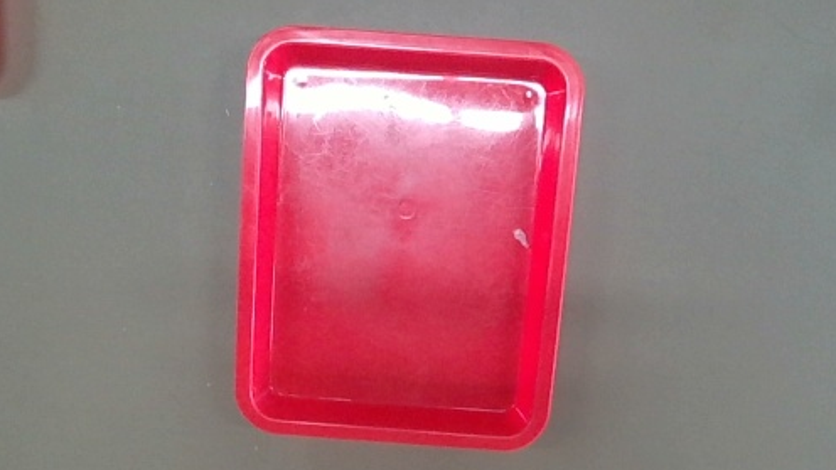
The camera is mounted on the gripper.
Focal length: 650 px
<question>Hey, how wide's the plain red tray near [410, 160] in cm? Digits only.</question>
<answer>26.3</answer>
